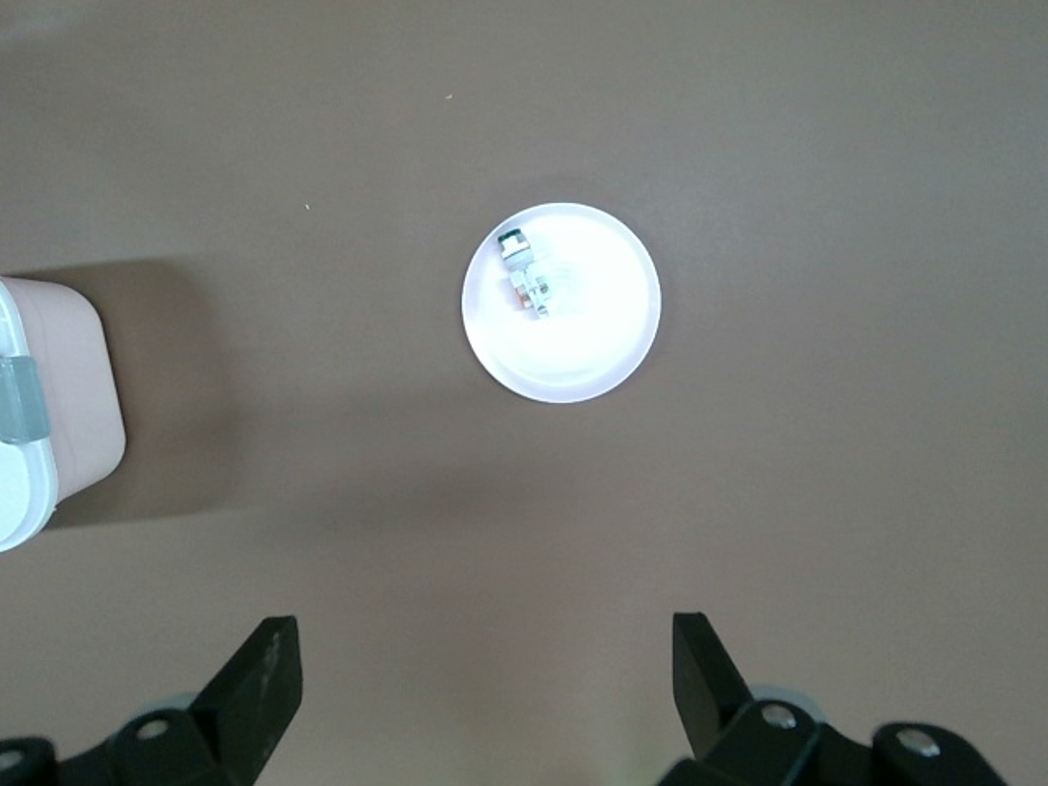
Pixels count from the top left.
width of the plate at (606,328)? Answer in millimetres.
Approximately 185 mm.
How far is the plate at (606,328) from where the picture was taken? Answer in millimetres.
Approximately 605 mm.
